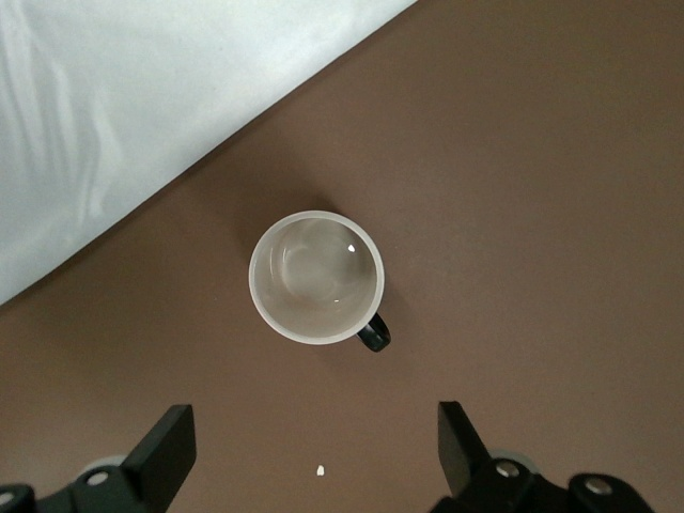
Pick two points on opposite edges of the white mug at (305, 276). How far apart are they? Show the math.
Actual size ≈ 9.7 cm
Edges: (249, 270), (384, 285)
Size in the image = √((384 - 249)² + (285 - 270)²) = 136 px
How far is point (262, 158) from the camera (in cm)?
36.1
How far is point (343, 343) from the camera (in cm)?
38.1
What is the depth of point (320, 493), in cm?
40.0
